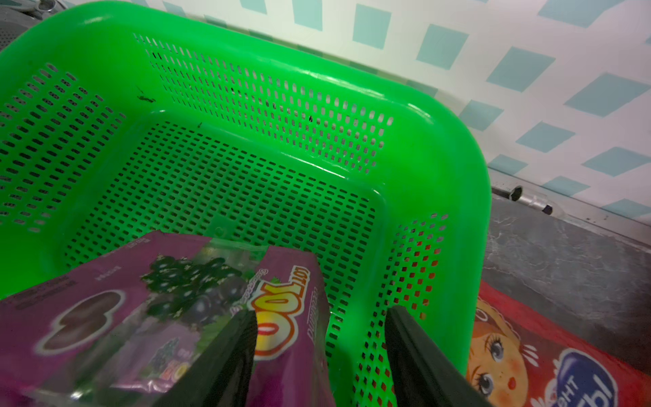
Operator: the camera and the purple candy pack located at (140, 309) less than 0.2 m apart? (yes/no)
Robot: Yes.
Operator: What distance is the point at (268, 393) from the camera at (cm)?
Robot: 8.1 cm.
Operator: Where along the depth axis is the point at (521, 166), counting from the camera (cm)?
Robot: 25.7 cm.
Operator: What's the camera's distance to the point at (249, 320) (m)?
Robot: 0.083 m.
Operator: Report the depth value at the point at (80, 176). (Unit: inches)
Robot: 9.4 in.
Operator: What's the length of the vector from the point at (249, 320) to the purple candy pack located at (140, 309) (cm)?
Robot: 6.8 cm.
